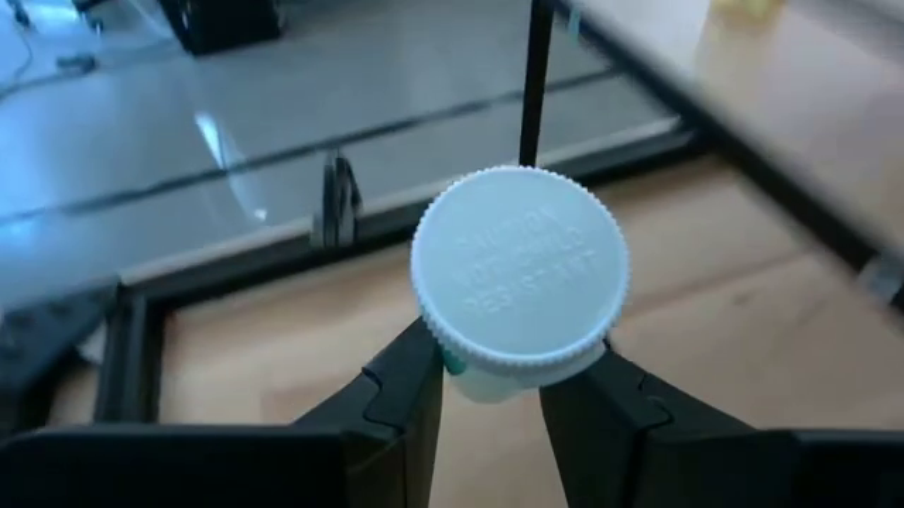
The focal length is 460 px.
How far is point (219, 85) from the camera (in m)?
1.896
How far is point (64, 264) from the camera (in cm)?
133.3
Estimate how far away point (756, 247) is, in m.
0.266
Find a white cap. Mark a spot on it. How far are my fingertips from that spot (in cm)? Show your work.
Where the fingertips would meet: at (497, 338), depth ≈ 11.0 cm
White cap: at (523, 267), depth ≈ 6.1 cm
Forward = object depth − fingertip depth = 6.1 − 11.0 = -4.9 cm
Right of the fingertips ≈ -0.1 cm
Down from the fingertips ≈ -1.8 cm
Total distance = √(forward² + right² + down²) = √((-4.9)² + (-0.1)² + (-1.8)²) = 5.2 cm
